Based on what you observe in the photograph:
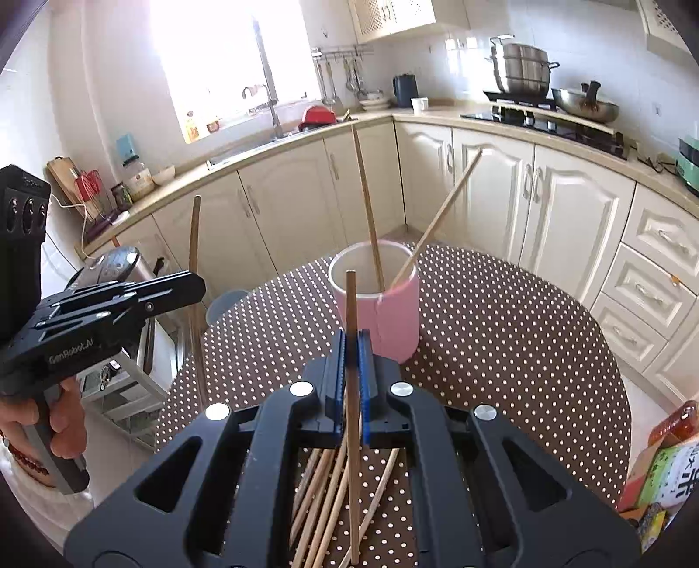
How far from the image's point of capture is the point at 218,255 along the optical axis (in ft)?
3.762

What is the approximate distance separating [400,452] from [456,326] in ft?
0.521

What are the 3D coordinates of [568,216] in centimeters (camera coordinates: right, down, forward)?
(77.6, -18.9, 72.4)

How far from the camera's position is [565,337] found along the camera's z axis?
9.28 inches

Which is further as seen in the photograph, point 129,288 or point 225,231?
point 225,231

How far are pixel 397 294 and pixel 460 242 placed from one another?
1274 mm

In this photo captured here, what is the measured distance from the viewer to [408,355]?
0.898ft

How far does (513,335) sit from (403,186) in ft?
4.604

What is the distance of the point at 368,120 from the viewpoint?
48.29 inches

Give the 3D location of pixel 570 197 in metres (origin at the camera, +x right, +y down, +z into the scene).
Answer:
(0.759, -0.248, 0.684)

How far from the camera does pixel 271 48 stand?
4.211 ft

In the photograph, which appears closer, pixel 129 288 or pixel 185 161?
pixel 129 288

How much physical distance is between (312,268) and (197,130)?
1.472m

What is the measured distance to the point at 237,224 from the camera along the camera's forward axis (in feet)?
3.727

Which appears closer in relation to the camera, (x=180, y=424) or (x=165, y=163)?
(x=180, y=424)

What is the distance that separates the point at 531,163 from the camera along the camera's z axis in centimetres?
77.0

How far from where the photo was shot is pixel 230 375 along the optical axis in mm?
294

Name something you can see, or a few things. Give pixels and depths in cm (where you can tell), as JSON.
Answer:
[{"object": "cream cabinets", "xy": [489, 201], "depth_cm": 104.5}, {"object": "green package", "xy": [669, 472]}, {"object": "cup", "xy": [380, 315], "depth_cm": 21.8}]
